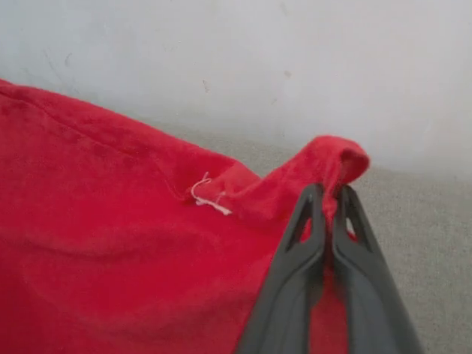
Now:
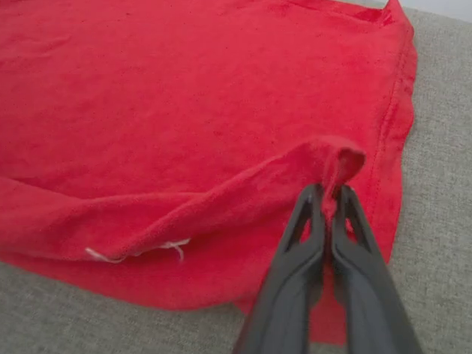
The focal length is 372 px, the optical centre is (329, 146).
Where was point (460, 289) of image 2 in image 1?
out of view
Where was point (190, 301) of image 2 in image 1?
out of view
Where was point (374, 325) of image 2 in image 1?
on the gripper
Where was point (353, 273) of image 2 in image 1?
on the gripper
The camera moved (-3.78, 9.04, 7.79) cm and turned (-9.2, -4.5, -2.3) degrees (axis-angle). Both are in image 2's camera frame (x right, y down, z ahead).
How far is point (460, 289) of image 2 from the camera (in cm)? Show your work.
Match in image 1: out of view, so can't triangulate
Depth ≈ 16.4 cm
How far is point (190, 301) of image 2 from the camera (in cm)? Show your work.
Match in image 1: out of view, so can't triangulate
Depth ≈ 14.5 cm
